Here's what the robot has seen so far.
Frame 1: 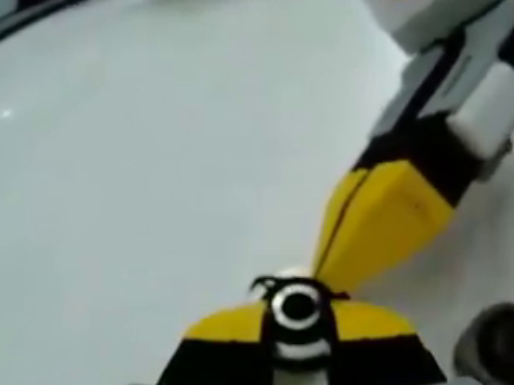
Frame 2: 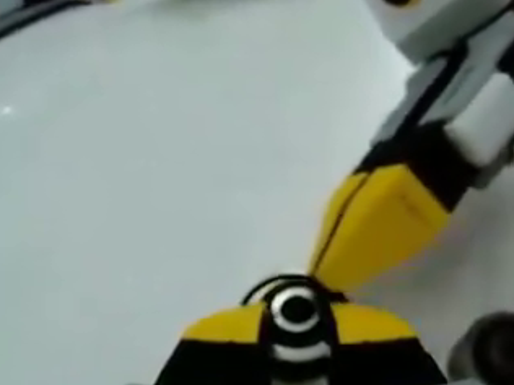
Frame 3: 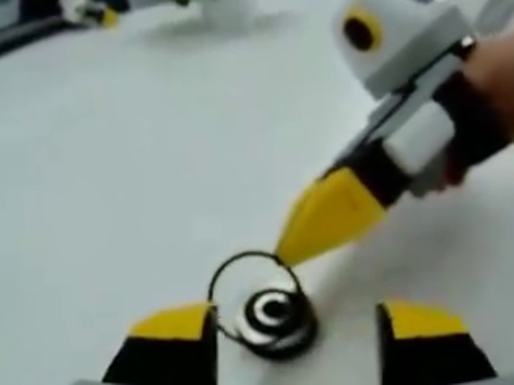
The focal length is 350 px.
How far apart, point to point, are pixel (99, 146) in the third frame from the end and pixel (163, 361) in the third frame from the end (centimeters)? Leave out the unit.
18.6
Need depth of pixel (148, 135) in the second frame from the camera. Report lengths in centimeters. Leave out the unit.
26.5
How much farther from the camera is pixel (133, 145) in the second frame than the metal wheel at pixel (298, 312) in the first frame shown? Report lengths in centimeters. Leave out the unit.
13.5
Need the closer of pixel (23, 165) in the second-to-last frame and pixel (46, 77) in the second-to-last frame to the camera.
pixel (23, 165) in the second-to-last frame
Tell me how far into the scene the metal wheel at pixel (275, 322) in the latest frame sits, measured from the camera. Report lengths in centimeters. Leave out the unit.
16.6
